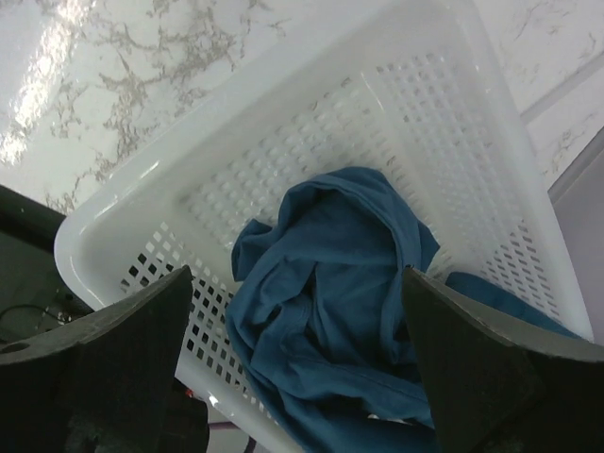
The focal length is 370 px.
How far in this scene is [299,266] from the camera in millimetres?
279

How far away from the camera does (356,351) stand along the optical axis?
0.968ft

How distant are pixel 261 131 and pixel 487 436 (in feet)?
0.83

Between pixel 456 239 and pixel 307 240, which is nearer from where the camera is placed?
pixel 307 240

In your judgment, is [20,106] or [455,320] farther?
[20,106]

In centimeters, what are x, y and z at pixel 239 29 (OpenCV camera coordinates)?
(-4.4, -14.3, 26.6)

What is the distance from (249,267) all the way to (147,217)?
90 millimetres

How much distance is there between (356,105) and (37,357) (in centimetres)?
28.0

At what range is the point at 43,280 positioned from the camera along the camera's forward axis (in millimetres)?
310

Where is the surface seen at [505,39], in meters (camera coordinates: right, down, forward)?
(0.169, -0.155, 0.301)

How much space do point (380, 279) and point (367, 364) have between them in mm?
70

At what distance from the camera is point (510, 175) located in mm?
251

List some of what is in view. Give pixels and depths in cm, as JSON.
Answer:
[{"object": "dark teal t-shirt", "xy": [330, 284], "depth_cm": 28.8}, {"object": "white perforated basket", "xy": [114, 217], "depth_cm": 20.7}]

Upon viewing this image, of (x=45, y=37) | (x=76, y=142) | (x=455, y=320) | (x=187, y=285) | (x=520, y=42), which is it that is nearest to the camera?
(x=455, y=320)

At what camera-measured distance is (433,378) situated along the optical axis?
0.12m

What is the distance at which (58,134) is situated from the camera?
0.893 ft

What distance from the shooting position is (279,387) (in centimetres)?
28.1

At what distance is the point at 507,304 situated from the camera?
33.1cm
